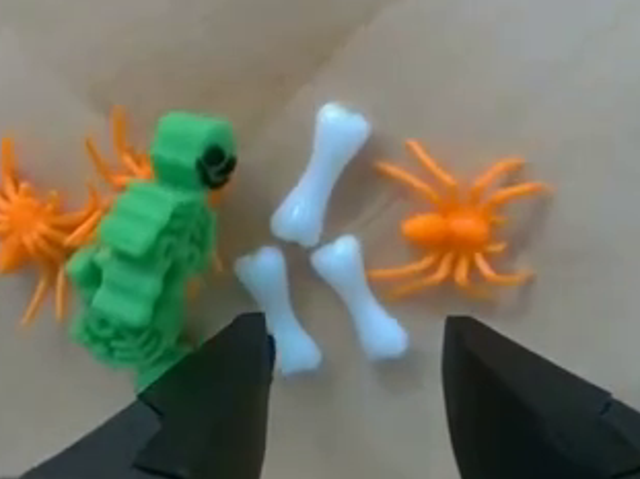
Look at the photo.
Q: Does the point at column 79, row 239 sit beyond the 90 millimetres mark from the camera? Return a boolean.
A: True
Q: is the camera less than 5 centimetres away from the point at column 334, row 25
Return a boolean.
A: False
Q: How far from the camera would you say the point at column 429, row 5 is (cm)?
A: 11.1 centimetres
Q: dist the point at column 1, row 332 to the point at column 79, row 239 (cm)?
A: 2.6 centimetres
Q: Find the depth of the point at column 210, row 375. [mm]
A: 80 millimetres
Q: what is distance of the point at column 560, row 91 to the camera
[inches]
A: 4.6 inches
